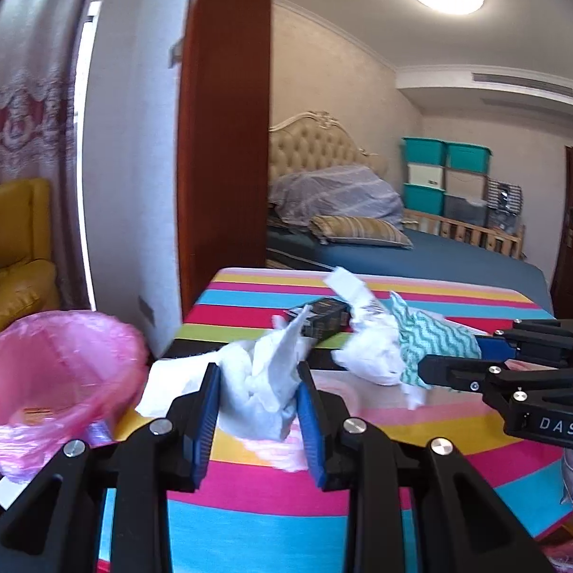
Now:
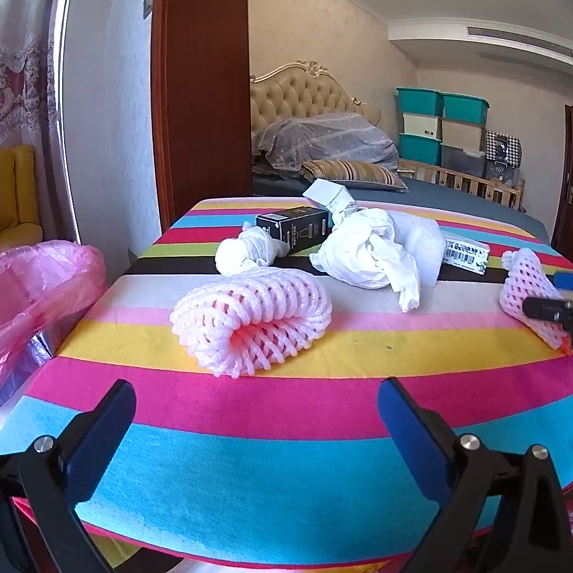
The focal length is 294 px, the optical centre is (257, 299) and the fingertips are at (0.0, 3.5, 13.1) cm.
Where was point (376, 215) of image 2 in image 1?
[393, 323]
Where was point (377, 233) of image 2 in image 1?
[393, 342]
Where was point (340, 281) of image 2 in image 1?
[359, 377]
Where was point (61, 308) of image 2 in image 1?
[117, 397]
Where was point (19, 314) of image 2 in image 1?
[80, 403]
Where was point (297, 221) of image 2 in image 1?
[324, 318]
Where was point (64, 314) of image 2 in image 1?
[119, 401]
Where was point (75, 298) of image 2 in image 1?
[128, 386]
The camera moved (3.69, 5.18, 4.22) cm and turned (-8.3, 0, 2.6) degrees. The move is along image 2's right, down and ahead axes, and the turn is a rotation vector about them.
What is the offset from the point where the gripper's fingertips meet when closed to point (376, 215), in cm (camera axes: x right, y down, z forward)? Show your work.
In image 1: (393, 323)
Lens distortion: too large to triangulate
Depth ~ 23.8 cm
Right of the camera ~ 10.6 cm
Down from the camera ~ -7.5 cm
Offset = (right, down, depth) - fingertips = (10.6, -7.5, 23.8) - (0.0, 3.5, 13.1) = (10.6, -11.0, 10.7) cm
Between the fingers? no
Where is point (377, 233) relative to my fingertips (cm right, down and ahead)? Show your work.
In image 1: (393, 342)
Lens distortion: too large to triangulate
Depth ~ 22.3 cm
Right of the camera ~ 9.9 cm
Down from the camera ~ -5.5 cm
Offset = (right, down, depth) - fingertips = (9.9, -5.5, 22.3) - (0.0, 3.5, 13.1) = (9.9, -9.0, 9.2) cm
Between the fingers? no
